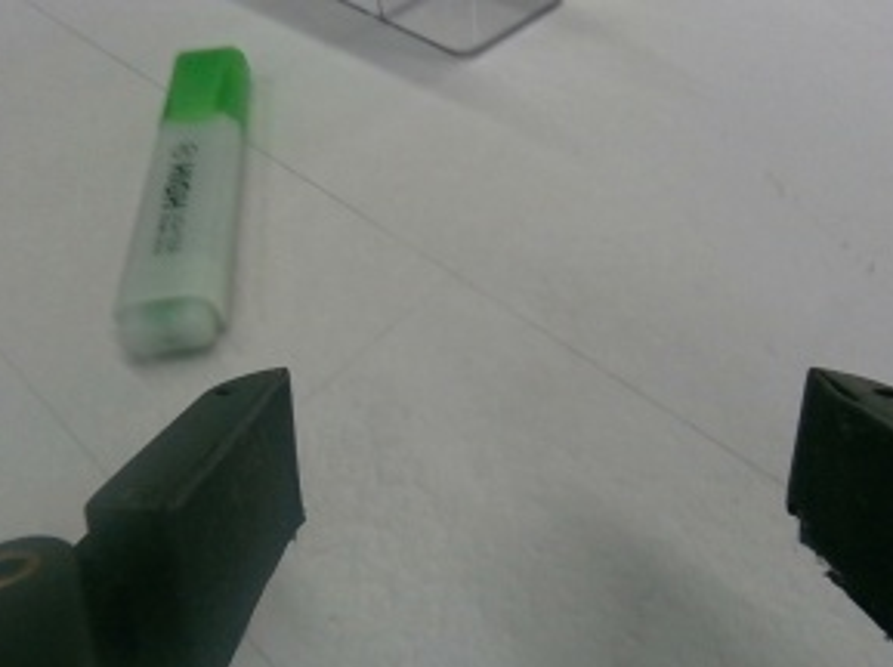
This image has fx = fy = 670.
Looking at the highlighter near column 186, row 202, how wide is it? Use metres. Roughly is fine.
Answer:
about 0.03 m
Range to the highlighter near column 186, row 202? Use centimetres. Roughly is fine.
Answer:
about 18 cm
